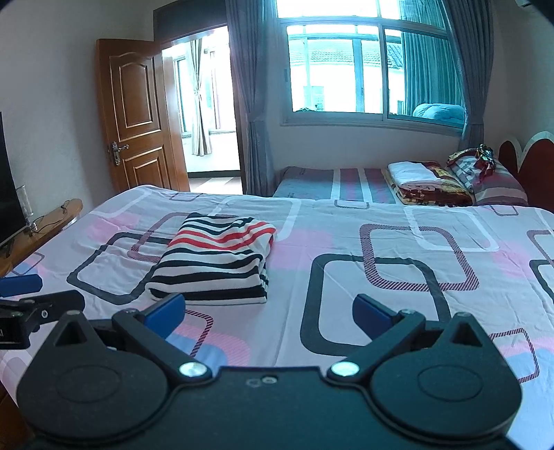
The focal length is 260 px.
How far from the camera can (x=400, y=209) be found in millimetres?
692

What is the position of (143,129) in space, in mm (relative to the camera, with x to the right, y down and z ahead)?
(-1128, -936, 1901)

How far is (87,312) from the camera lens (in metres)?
0.404

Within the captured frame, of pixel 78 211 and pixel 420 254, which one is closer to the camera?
pixel 420 254

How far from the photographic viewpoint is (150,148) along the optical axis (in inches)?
79.70

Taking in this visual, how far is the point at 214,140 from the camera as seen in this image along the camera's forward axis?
367.4 centimetres

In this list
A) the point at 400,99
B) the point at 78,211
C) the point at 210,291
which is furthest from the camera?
the point at 400,99

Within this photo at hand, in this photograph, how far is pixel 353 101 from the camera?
2038 mm

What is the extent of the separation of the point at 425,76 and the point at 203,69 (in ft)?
10.170

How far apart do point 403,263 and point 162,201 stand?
2.530ft

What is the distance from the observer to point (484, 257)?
45.6 centimetres

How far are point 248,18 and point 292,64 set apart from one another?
0.566m

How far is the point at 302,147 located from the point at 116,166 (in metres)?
1.534

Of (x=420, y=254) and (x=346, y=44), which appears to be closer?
(x=420, y=254)

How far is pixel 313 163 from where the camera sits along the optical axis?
2093 millimetres

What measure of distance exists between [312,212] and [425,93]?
10.412 feet

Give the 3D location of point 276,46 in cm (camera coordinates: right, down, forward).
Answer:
(2.9, -156.3, 169.0)

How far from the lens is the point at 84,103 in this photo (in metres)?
1.371

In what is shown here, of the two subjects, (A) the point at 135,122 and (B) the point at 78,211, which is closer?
(B) the point at 78,211

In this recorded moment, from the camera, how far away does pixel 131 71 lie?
5.213 ft

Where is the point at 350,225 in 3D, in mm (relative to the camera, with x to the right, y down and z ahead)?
(195, -30, 636)

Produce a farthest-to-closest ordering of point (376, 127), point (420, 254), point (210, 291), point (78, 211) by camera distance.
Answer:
point (376, 127) > point (78, 211) > point (420, 254) > point (210, 291)

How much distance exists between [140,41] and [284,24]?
126.2 cm
